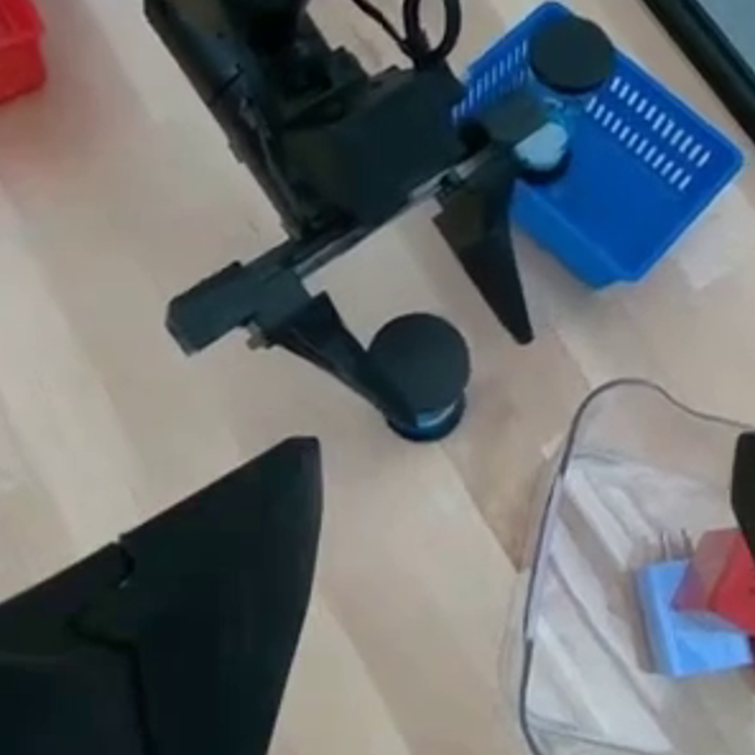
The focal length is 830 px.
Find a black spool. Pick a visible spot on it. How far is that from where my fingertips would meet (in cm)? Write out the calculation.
Where the fingertips would meet: at (542, 475), depth ≈ 10.9 cm
Black spool: at (570, 54), depth ≈ 43.0 cm
Ahead = object depth − fingertip depth = 43.0 − 10.9 = 32.1 cm
Right of the fingertips ≈ 4.6 cm
Down from the fingertips ≈ -16.3 cm
Straight-line distance = √(ahead² + right² + down²) = √(32.1² + 4.6² + (-16.3)²) = 36.3 cm
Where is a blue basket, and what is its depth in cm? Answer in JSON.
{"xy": [631, 133], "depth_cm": 52.3}
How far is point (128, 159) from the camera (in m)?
0.489
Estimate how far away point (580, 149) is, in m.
0.531
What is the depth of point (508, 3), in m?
0.563
